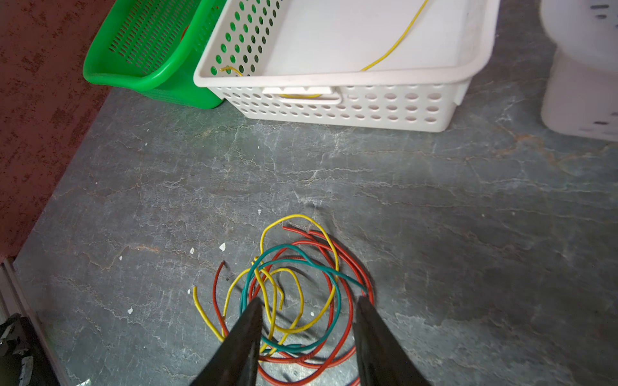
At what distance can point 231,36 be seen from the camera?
10.11 inches

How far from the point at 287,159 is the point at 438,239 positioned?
16.7 cm

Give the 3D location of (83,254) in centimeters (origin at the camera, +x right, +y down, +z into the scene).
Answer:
(-37.0, 10.3, 36.1)

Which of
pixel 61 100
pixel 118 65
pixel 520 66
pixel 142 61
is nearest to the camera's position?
pixel 520 66

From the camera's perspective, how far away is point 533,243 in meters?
0.151

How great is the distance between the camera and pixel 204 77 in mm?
235

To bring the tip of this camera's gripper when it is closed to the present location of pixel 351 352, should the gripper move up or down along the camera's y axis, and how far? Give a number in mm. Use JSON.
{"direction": "down", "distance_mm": 71}

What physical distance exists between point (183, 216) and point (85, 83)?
0.505m

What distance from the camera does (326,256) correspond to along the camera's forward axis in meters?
0.201

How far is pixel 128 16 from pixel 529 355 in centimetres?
62.8

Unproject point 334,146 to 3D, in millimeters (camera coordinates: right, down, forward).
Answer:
(32, -43, 235)

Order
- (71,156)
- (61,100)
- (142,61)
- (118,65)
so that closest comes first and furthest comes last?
1. (118,65)
2. (142,61)
3. (61,100)
4. (71,156)

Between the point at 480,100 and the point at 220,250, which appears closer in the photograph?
the point at 480,100

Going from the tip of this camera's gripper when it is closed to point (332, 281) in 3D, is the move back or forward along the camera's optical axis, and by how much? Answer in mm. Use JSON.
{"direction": "forward", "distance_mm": 91}

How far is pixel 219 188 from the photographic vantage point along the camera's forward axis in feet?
0.933

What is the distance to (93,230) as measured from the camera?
0.371 metres

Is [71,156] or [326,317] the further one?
[71,156]

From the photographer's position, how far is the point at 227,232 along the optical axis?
0.847ft

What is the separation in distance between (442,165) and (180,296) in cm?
30.9

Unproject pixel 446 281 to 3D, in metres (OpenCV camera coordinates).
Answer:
(0.107, 0.065, 0.164)

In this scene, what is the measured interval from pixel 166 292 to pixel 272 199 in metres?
0.175

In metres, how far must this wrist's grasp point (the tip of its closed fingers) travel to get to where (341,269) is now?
0.107

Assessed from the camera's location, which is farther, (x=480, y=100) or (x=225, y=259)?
(x=225, y=259)

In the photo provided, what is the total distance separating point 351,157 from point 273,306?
0.492ft

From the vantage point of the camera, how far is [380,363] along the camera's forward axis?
0.064 m

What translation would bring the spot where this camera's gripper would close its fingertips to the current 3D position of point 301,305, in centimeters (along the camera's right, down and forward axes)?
(-0.4, 4.1, 8.8)

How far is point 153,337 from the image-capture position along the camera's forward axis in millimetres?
256
